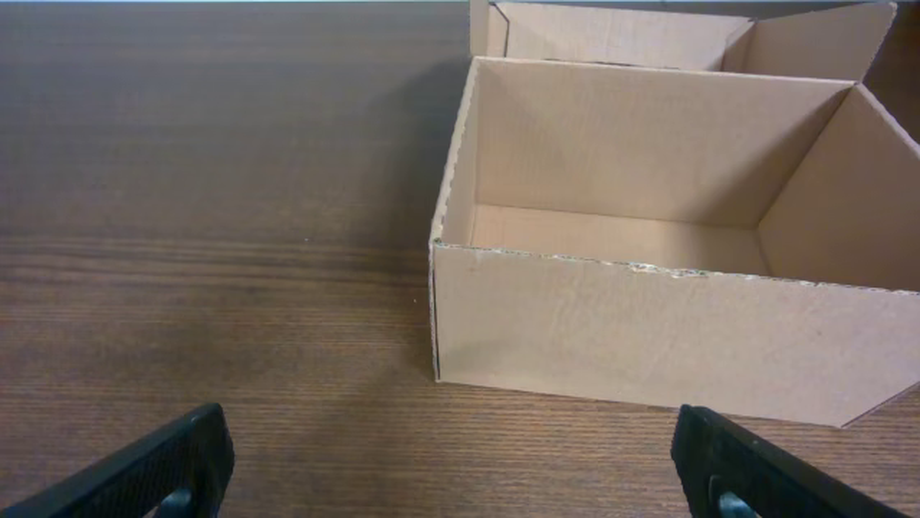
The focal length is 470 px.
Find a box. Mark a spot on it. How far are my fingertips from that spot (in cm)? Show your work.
Where the fingertips would meet: at (454, 428), depth ~ 9.5 cm
Box: at (676, 225), depth ~ 30.5 cm
Ahead = object depth - fingertip depth = 30.5 - 9.5 = 21.0 cm
Right of the fingertips ~ 14.5 cm
Down from the fingertips ~ -5.6 cm
Straight-line distance = sqrt(ahead**2 + right**2 + down**2) = sqrt(21.0**2 + 14.5**2 + (-5.6)**2) = 26.1 cm
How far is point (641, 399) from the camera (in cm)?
22.1
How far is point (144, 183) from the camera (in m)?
0.335
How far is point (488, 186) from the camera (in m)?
0.305
